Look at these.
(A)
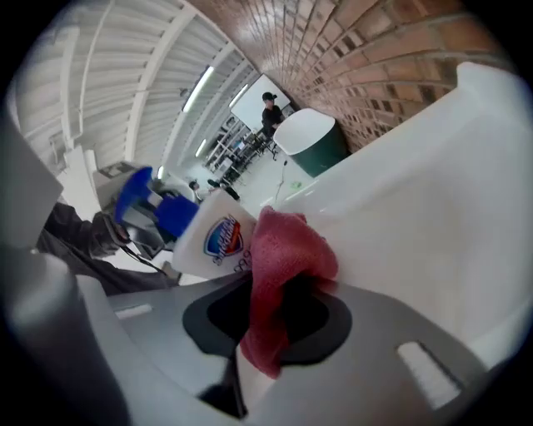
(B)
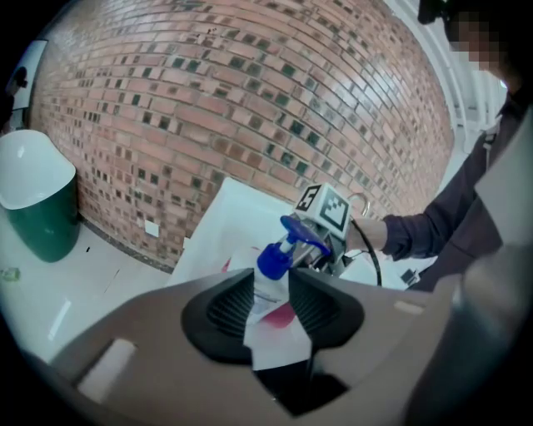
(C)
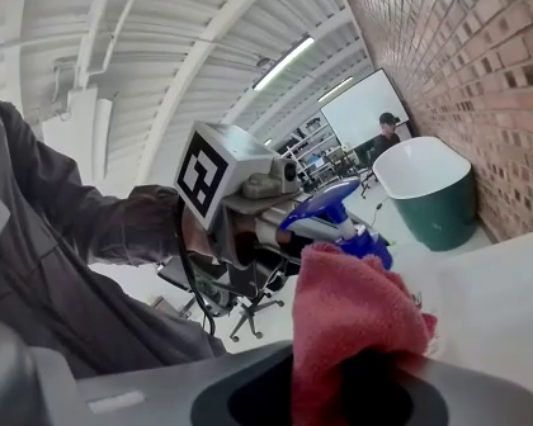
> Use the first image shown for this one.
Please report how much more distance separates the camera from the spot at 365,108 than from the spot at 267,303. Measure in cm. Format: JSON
{"value_cm": 31.8}
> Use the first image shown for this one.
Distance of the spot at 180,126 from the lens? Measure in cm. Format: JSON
{"value_cm": 302.2}
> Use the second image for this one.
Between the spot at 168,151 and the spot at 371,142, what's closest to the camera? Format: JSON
{"value": "spot at 168,151"}
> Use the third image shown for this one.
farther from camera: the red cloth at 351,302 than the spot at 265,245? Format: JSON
{"value": false}
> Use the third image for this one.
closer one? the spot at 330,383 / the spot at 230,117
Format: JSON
{"value": "spot at 330,383"}
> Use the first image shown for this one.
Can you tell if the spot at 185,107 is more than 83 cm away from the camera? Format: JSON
{"value": true}
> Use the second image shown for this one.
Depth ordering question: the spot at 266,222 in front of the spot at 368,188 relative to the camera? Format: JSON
{"value": true}
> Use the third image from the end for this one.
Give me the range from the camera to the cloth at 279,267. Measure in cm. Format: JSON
{"value_cm": 8.1}
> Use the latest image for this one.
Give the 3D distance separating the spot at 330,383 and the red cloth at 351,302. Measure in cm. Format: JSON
{"value_cm": 4.2}
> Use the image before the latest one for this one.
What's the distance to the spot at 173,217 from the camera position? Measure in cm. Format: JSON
{"value_cm": 53.6}
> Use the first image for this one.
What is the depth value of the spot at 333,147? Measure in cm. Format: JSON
{"value_cm": 98.1}
